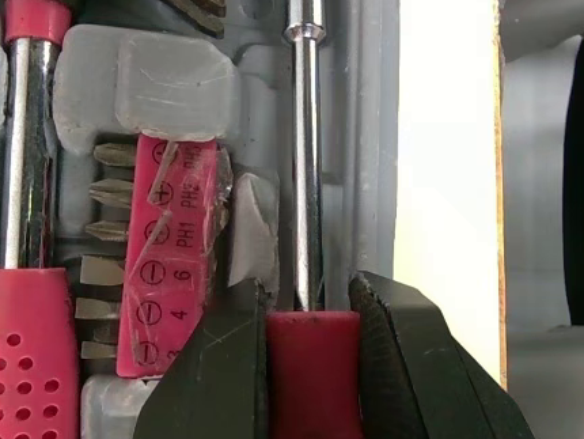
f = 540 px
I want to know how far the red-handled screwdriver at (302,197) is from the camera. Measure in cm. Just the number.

10.9

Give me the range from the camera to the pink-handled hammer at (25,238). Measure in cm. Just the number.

9.9

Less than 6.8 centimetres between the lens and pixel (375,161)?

No

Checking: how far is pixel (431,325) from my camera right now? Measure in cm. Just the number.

7.5

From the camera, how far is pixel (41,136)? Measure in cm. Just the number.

10.2

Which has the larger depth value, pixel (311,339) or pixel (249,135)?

pixel (249,135)

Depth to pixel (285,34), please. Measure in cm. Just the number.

11.6

